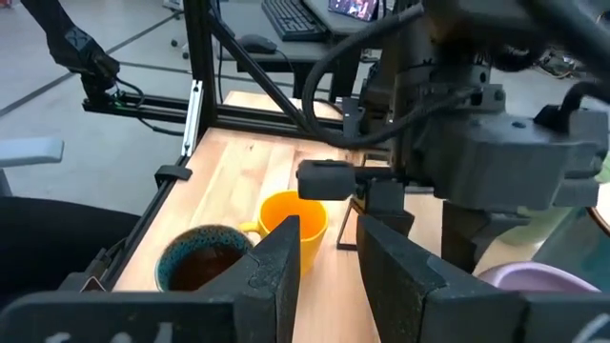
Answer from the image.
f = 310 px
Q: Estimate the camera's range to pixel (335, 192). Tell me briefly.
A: 0.184 metres, roughly.
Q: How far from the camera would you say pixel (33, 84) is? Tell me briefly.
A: Roughly 2.298 metres.
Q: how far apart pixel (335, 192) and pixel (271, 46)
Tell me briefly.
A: About 0.792 metres, straight-line.
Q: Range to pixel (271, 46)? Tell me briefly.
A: Estimated at 0.875 metres.
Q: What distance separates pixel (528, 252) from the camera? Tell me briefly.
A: I'd say 0.316 metres.
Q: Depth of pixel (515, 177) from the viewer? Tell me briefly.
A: Maybe 0.136 metres.
